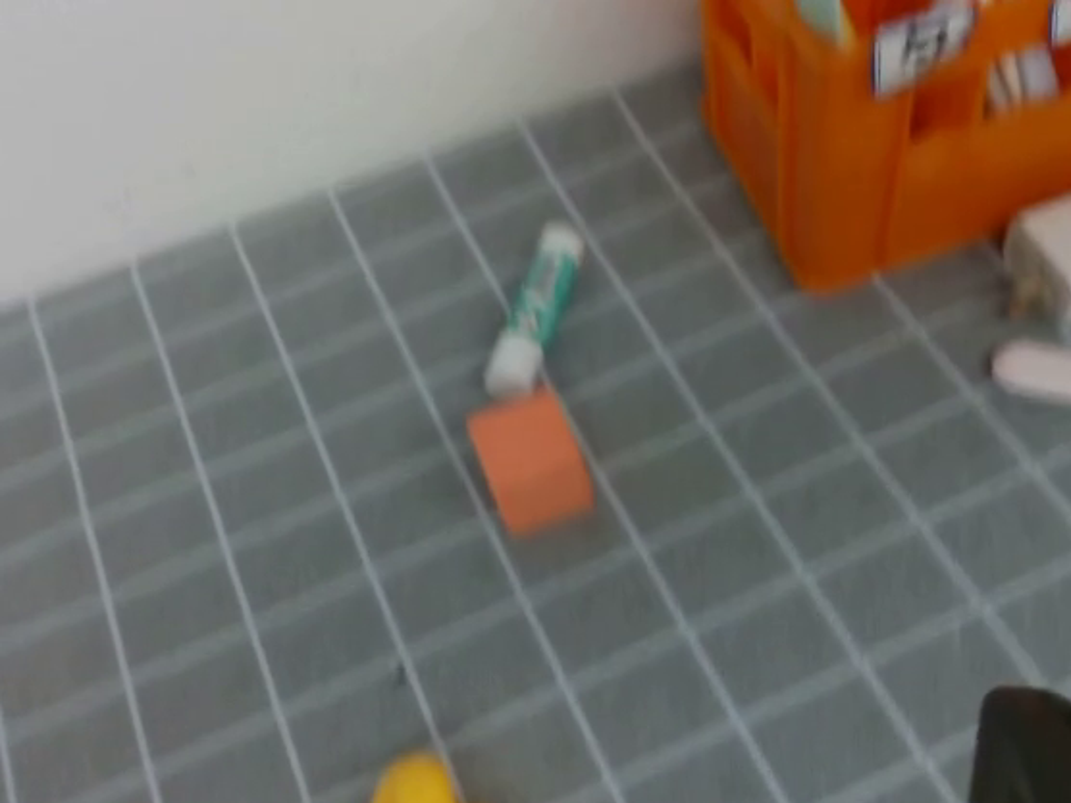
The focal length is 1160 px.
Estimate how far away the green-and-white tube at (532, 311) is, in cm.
50.4
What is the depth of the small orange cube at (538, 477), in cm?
46.8
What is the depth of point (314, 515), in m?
0.48
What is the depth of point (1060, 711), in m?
0.10
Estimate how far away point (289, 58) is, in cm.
52.5
